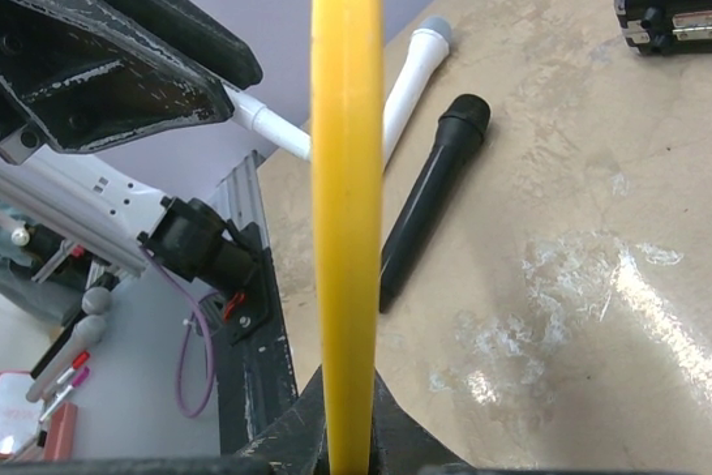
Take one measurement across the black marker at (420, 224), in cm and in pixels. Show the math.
Real span ≈ 22.8 cm
Edges: (382, 312), (476, 97)
Span in the image = √((476 - 382)² + (312 - 97)²) = 235 px
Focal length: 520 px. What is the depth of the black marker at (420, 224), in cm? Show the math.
Depth = focal length × real span / span in the image = 520 × 22.8 / 235 = 50.5 cm
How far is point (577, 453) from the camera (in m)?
0.325
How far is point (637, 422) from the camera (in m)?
0.311
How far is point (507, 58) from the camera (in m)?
0.557
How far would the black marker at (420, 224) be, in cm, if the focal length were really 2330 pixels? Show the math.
Depth = focal length × real span / span in the image = 2330 × 22.8 / 235 = 226.1 cm
